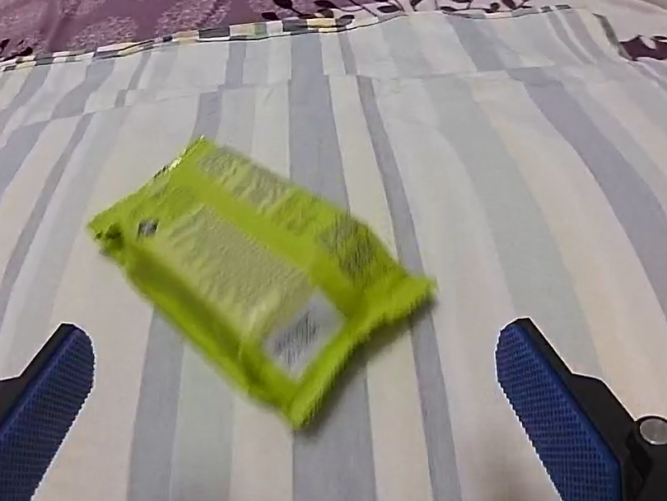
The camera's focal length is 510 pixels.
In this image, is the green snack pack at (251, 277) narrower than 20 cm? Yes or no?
Yes.

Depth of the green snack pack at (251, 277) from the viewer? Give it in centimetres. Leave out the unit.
18.4

